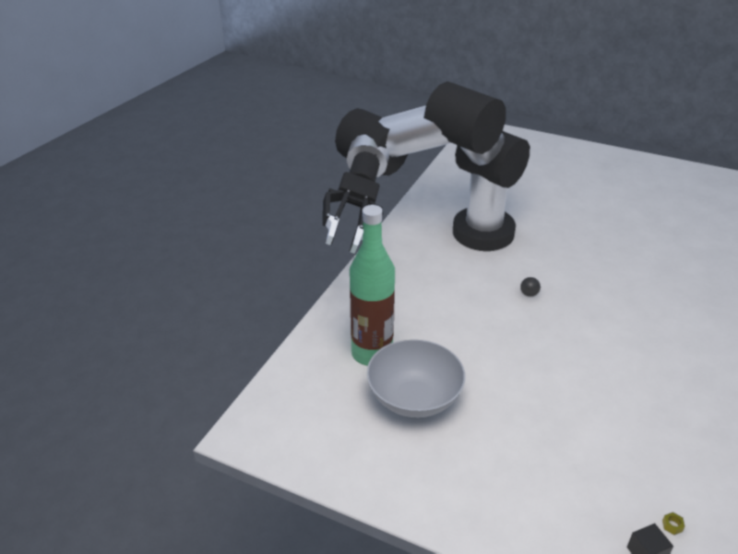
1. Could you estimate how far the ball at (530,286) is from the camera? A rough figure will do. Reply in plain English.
Its depth is about 1.4 metres.
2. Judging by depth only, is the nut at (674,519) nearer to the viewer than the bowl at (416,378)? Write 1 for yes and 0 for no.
1
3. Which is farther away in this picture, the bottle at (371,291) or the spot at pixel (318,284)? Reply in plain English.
I think the spot at pixel (318,284).
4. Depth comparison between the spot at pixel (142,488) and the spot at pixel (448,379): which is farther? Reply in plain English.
the spot at pixel (142,488)
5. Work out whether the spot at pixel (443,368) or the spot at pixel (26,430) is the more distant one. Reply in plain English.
My answer is the spot at pixel (26,430).
